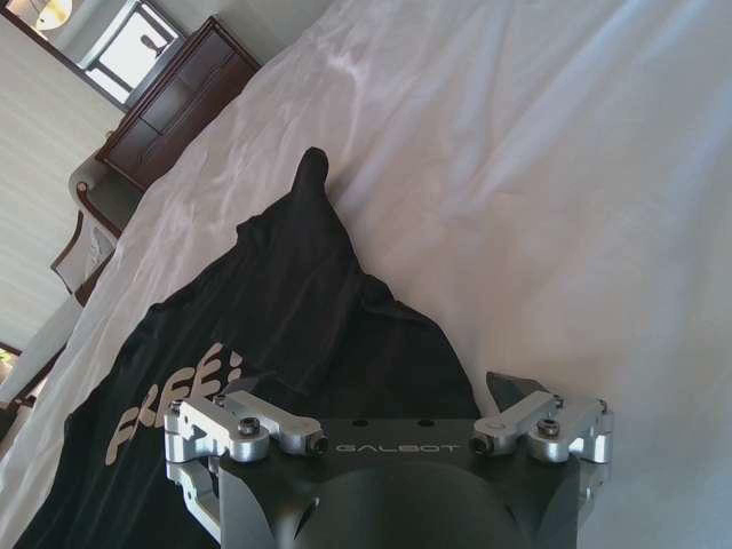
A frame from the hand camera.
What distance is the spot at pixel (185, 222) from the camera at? 79.5 cm.
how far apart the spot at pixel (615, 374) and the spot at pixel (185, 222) Around 76.0 cm.
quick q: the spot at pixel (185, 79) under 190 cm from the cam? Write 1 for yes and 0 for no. 0
